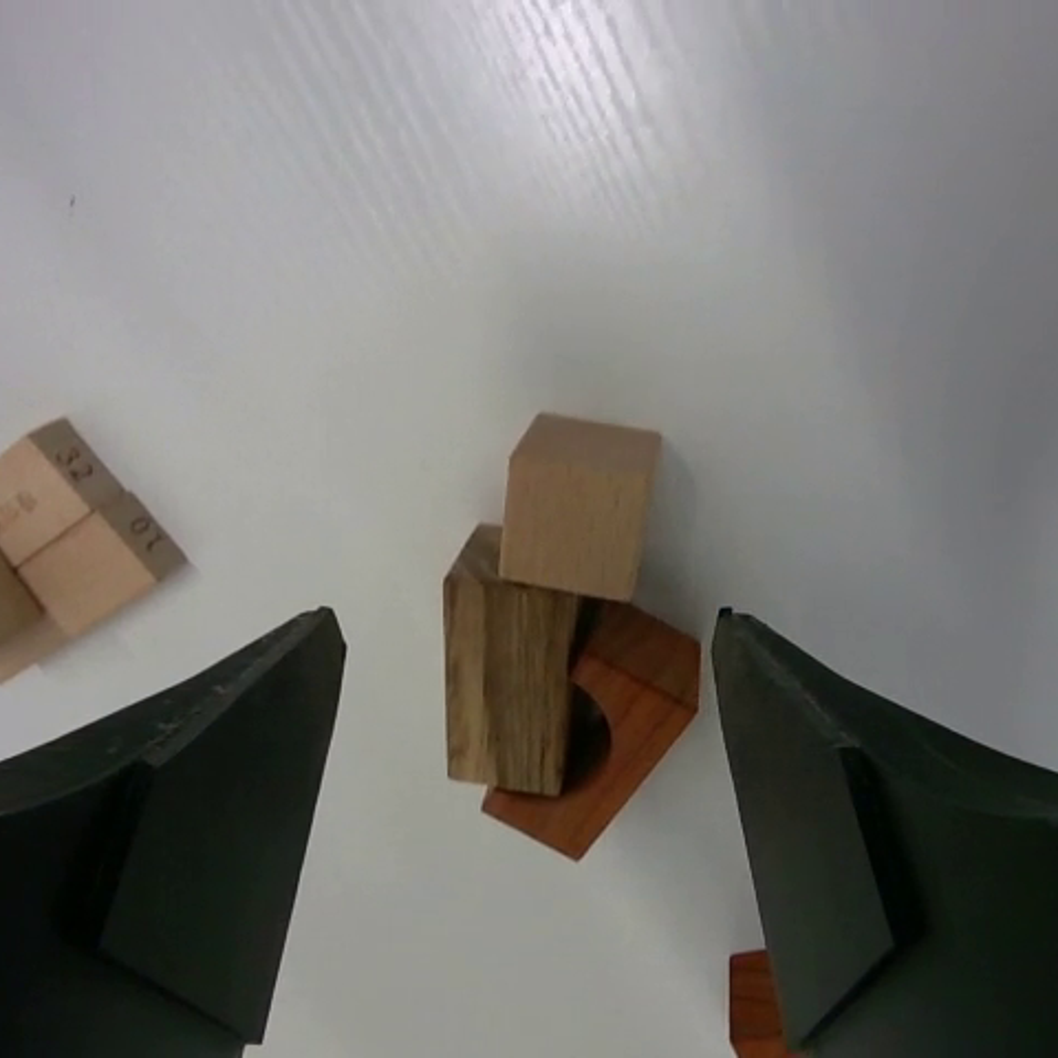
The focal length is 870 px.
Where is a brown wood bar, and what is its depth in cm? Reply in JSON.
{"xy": [512, 686], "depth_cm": 20.3}
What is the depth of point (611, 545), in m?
0.18
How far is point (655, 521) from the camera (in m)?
0.21
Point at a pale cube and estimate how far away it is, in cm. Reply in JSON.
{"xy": [580, 503], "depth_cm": 18.0}
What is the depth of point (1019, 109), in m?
0.16
